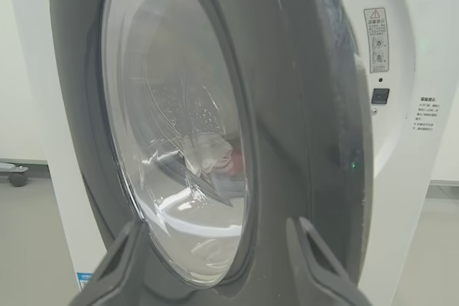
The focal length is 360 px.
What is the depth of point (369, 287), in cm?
56.5
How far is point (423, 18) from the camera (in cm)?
39.3
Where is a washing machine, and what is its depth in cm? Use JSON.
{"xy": [260, 30], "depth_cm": 12.1}
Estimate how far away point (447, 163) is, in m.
1.073
